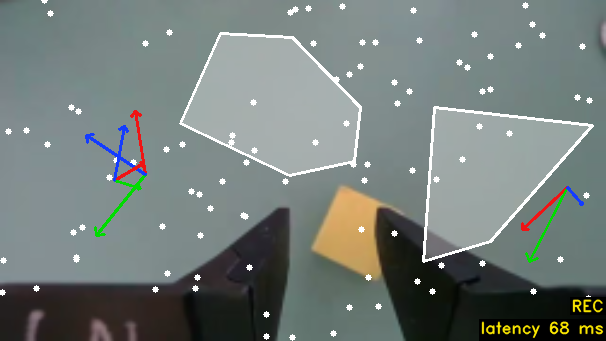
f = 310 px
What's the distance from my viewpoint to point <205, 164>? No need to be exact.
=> 150 millimetres
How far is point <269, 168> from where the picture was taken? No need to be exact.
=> 147 millimetres
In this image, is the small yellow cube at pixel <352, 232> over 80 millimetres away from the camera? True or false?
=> true
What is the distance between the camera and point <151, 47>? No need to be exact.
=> 170 millimetres
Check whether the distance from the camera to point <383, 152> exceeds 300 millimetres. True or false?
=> false
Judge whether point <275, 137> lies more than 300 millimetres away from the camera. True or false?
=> false
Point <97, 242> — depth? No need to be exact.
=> 142 millimetres
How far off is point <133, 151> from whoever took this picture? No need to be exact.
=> 153 millimetres
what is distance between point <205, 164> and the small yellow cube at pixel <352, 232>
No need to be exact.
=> 78 millimetres
